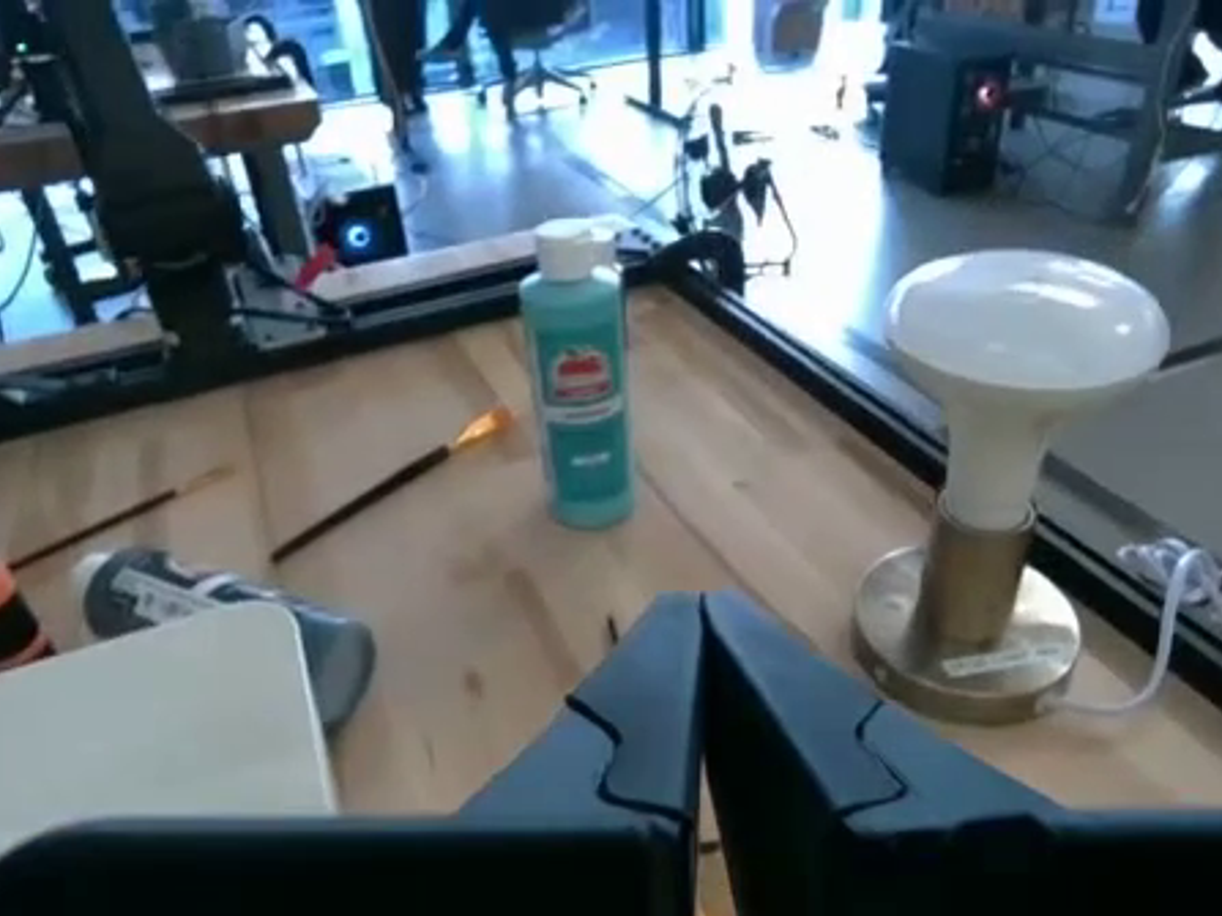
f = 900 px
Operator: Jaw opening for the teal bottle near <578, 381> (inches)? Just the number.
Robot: 2
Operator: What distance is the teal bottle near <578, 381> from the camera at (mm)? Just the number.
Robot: 439
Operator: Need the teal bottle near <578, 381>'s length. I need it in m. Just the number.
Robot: 0.16
